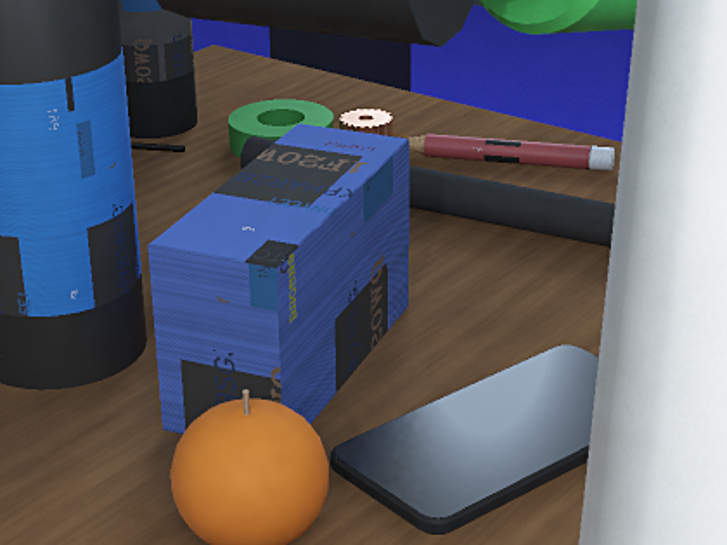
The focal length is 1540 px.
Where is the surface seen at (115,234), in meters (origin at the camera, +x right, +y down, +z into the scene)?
(-0.118, -0.018, 0.723)

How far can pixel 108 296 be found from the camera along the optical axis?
0.73 metres

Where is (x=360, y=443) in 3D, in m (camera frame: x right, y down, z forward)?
(-0.001, 0.076, 0.677)

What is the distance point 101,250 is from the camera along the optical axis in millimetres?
719

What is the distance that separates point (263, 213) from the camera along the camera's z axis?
0.69m

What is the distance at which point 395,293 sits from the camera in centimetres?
78.8

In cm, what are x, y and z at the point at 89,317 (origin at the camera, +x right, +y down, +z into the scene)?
(-13.1, 2.1, 72.8)

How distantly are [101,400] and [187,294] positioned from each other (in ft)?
0.31

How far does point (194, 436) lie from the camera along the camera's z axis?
602 millimetres

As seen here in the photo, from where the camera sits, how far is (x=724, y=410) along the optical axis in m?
0.27

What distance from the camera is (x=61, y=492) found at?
65.9 centimetres

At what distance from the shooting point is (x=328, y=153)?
752mm

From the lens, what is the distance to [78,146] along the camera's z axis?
69.1 centimetres
